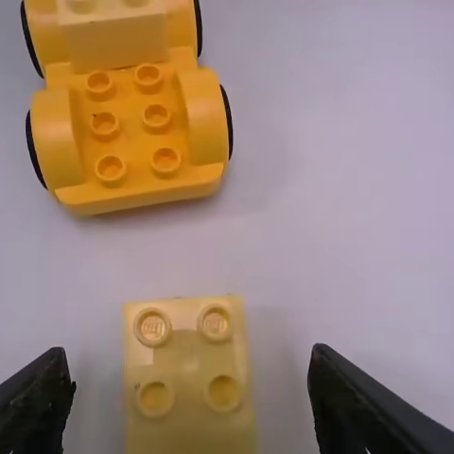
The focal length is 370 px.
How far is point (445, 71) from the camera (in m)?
0.153
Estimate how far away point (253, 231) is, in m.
0.126
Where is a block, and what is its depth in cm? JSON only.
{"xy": [187, 375], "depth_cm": 8.8}
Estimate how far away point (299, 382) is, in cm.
10.9
